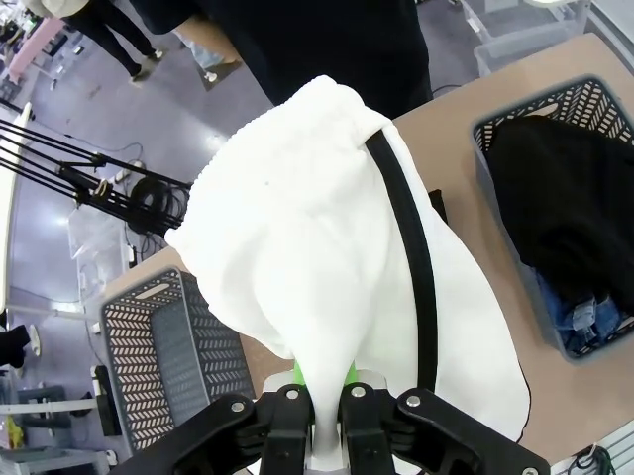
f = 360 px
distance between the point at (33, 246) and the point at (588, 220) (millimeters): 3694
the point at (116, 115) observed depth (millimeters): 2434
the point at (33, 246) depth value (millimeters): 2594
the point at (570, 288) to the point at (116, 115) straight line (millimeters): 3009
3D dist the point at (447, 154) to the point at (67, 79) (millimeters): 4441
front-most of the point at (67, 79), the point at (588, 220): point at (588, 220)
